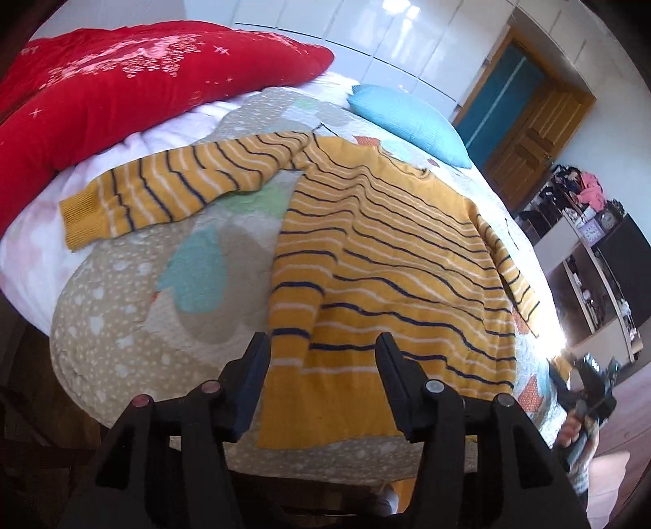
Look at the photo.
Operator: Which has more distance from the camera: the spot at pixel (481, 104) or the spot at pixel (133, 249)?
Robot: the spot at pixel (481, 104)
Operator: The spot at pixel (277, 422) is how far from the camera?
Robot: around 165 millimetres
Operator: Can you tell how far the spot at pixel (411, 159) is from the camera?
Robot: around 574 millimetres
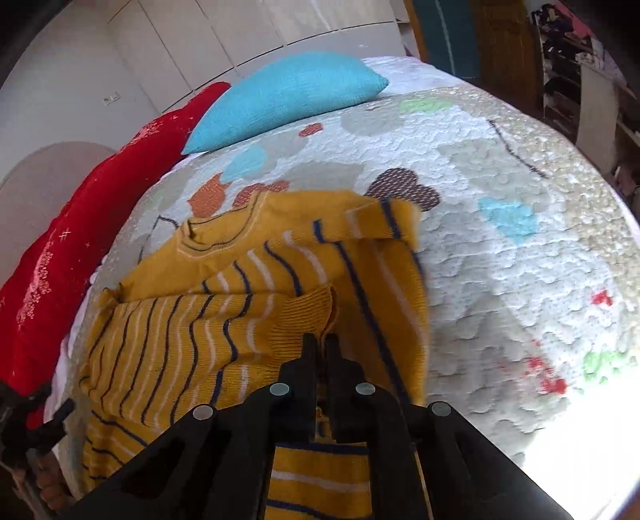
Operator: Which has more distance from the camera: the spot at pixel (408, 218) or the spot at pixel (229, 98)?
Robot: the spot at pixel (229, 98)
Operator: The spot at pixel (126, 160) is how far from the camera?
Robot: around 477 millimetres
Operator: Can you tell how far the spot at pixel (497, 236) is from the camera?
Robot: around 146 millimetres
